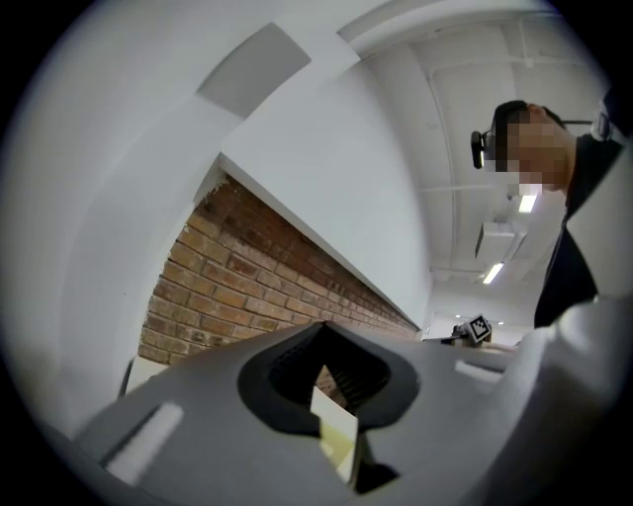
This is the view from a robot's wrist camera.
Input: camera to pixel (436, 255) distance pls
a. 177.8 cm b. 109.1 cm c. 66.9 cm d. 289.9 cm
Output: d.
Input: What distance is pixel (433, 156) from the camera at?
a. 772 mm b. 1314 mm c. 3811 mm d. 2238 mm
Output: b.
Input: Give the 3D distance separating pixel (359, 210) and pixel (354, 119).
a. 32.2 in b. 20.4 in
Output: b.
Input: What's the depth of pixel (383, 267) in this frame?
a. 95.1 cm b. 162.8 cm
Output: a.
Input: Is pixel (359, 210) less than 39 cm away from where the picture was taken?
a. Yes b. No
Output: b.
